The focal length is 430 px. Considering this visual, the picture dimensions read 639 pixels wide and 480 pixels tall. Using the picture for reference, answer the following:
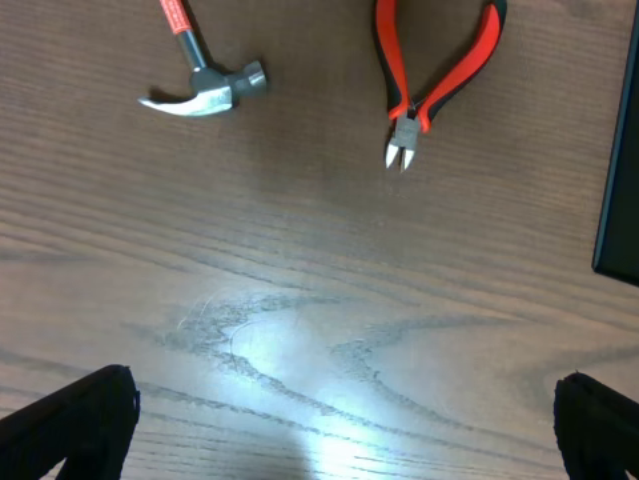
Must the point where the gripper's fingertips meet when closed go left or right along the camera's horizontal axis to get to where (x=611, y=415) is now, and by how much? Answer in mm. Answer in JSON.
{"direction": "right", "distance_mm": 46}

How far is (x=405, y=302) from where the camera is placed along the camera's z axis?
0.834 feet

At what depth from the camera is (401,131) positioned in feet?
0.771

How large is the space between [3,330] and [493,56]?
1.043ft

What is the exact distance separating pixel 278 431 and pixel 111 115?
204 mm

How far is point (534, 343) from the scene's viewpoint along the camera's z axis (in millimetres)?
257

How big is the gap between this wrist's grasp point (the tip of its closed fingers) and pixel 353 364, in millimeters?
169

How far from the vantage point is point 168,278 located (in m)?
0.252

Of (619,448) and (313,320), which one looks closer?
(619,448)

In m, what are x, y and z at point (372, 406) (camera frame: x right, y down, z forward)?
(0.032, 0.101, 0.261)

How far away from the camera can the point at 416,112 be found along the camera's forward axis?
0.767ft

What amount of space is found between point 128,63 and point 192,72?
0.034m

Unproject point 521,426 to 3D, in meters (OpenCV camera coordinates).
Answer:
(0.128, 0.118, 0.264)

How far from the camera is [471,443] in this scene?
0.265 meters

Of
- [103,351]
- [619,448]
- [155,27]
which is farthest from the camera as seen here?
[103,351]

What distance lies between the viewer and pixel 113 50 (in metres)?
0.238

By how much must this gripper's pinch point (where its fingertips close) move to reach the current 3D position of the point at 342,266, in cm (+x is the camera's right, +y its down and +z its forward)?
(0.8, -1.9, 15.7)

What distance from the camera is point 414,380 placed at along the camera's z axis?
0.260 m

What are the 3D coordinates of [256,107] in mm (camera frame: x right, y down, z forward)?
(-34, -73, 242)

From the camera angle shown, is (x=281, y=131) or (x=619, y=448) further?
(x=281, y=131)

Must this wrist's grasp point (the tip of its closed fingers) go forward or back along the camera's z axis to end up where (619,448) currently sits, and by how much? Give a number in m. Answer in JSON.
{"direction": "back", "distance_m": 0.025}

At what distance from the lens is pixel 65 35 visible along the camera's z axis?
0.778 ft

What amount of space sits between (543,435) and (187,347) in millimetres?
228

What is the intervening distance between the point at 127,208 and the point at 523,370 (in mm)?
254

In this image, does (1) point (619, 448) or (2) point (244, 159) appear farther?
(2) point (244, 159)

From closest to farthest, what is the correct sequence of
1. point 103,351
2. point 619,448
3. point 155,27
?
point 619,448
point 155,27
point 103,351

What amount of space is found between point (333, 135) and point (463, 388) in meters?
0.172
